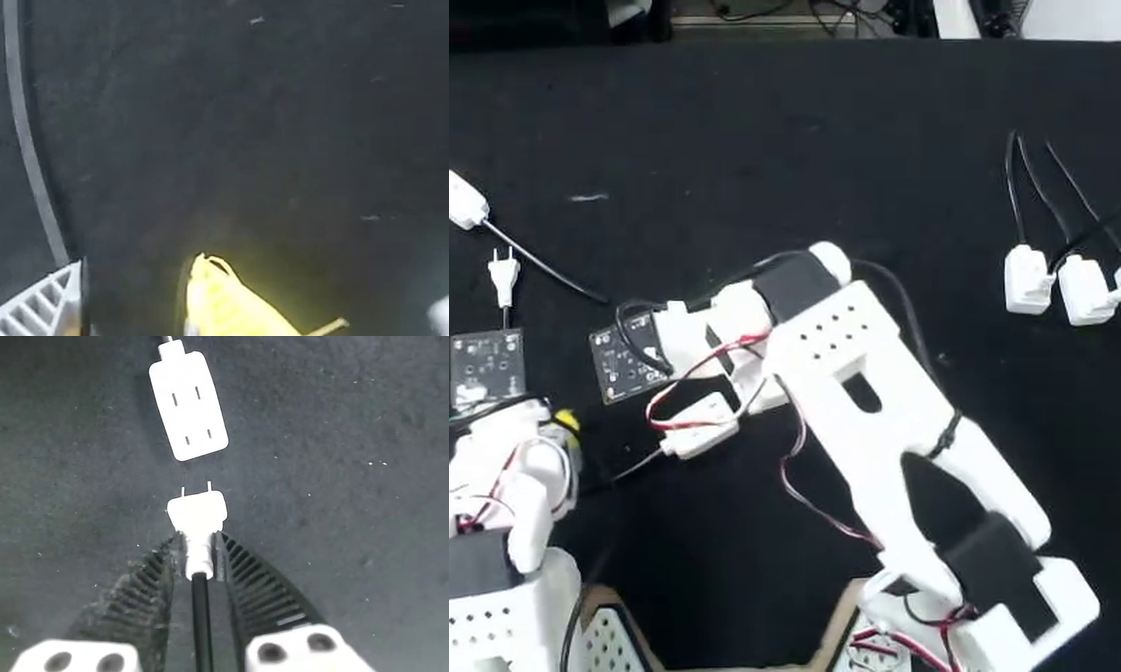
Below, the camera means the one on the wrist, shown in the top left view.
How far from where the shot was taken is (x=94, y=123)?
0.569 ft

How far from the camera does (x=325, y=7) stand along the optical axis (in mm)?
194

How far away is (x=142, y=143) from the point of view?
0.570ft

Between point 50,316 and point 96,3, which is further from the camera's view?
point 96,3

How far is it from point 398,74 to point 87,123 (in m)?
0.095

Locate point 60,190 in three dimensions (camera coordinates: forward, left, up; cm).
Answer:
(16.7, 4.7, -0.6)

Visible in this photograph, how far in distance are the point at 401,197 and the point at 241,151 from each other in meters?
0.047

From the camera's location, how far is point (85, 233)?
165mm

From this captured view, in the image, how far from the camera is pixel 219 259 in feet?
0.550

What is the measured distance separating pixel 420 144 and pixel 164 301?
8.8 centimetres

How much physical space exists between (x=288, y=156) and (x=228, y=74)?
0.031 meters

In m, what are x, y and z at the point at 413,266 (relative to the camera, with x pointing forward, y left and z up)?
(0.174, -0.052, -0.028)

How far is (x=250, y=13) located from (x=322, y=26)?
0.074 feet

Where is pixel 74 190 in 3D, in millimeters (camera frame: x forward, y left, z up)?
(167, 43, -6)

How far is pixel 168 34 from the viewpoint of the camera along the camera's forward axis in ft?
0.604

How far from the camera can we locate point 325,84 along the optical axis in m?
0.186

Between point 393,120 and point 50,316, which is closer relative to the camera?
point 50,316

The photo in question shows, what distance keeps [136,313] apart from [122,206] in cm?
3.0

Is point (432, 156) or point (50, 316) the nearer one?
point (50, 316)

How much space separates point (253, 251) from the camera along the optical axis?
16.9cm

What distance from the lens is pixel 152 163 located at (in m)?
0.173
